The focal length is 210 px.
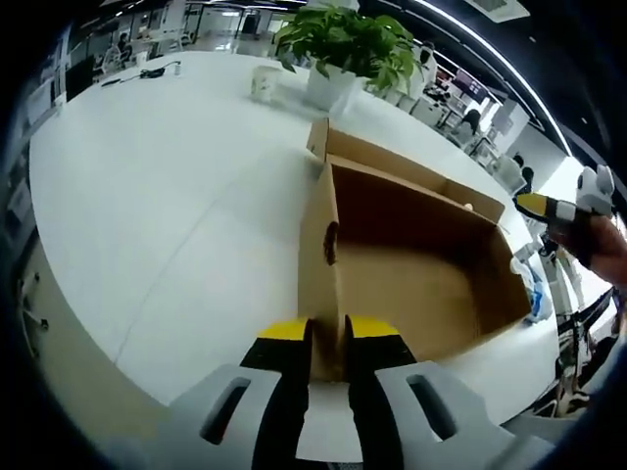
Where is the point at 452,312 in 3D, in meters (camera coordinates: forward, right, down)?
(0.216, 0.169, 0.111)

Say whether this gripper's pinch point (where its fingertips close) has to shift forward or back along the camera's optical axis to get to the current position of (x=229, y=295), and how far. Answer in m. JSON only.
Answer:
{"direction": "forward", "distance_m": 0.035}

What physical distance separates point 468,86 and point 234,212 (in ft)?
12.35

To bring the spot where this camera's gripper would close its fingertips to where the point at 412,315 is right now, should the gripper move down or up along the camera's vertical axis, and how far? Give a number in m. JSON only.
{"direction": "down", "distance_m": 0.044}

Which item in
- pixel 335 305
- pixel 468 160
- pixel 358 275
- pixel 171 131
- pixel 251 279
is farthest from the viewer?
pixel 468 160

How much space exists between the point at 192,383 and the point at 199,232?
143 mm

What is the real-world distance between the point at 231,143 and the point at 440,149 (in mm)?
744

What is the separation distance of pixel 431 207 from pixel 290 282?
167 millimetres

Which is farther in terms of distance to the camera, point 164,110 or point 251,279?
point 164,110

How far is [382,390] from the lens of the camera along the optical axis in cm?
5.0

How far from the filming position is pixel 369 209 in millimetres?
198

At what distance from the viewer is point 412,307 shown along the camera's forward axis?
0.20 meters

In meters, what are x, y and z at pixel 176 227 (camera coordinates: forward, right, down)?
(0.175, -0.149, 0.000)

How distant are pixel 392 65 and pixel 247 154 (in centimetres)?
43.5

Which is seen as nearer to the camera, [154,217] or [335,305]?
[335,305]

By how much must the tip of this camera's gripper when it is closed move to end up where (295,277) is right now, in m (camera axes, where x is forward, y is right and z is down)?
(0.066, -0.023, -0.004)

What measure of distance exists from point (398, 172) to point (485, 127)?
4062 millimetres

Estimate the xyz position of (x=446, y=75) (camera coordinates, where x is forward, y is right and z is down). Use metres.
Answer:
(3.500, 3.154, -3.865)

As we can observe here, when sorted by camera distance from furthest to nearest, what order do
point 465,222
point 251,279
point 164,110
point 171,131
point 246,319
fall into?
1. point 164,110
2. point 171,131
3. point 465,222
4. point 251,279
5. point 246,319

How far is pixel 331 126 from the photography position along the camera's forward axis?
0.42 m

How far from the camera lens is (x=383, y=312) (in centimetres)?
18.5

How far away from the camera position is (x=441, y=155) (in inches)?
24.62

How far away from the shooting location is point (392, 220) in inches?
8.40

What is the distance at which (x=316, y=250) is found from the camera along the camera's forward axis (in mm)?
145

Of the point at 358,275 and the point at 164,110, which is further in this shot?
the point at 164,110

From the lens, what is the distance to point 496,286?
0.709 ft

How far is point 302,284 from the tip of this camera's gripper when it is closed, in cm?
4.8
